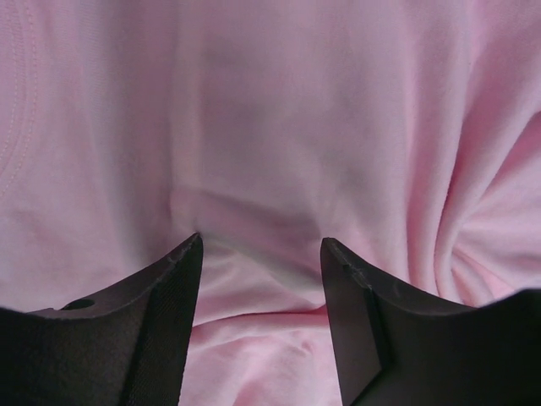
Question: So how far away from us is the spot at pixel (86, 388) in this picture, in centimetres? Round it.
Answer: 6 centimetres

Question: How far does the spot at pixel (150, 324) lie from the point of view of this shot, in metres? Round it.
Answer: 0.08 metres

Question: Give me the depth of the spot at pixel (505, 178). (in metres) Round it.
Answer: 0.16 metres

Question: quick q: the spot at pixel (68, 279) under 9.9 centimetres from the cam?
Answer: no

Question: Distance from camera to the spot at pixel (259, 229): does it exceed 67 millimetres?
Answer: yes

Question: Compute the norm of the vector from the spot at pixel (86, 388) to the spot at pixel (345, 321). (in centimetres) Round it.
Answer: 7 centimetres

